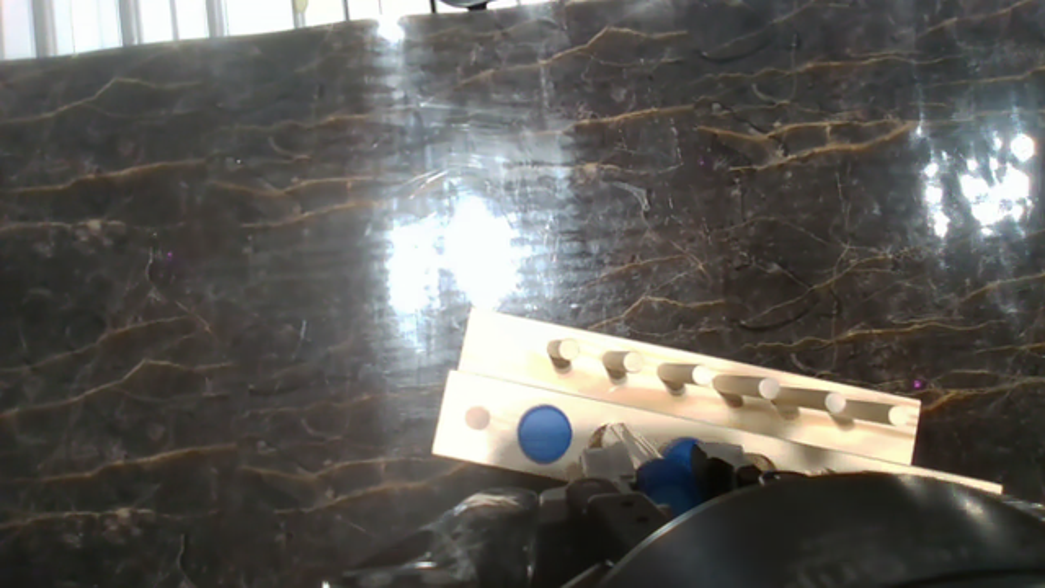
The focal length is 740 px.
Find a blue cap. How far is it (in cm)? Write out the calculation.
Position in the image: (546, 432)
Edges: (544, 405), (544, 463)
Apparent size = 463 − 405 = 58 px
True size ≈ 2.1 cm
Depth = focal length × true size / apparent size = 740 × 2.1 / 58 = 26.8 cm
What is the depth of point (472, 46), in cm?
39.5
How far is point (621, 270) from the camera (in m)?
0.392
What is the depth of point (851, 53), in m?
0.406
